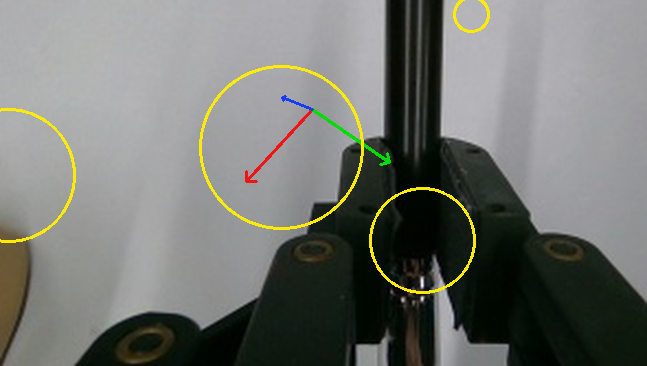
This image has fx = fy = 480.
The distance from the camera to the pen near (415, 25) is 8.5 cm.
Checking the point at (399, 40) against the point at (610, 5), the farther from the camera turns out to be the point at (610, 5).
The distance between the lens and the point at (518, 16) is 18.7 cm.
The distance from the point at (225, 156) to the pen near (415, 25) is 12.1 cm.
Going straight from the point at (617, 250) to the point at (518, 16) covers 10.0 cm.
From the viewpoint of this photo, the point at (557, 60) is 18.0 cm away.
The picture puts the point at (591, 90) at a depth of 17.5 cm.
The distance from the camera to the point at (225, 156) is 19.1 cm.
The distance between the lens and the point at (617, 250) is 16.2 cm.
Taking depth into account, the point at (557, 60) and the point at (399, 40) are 12.5 cm apart.
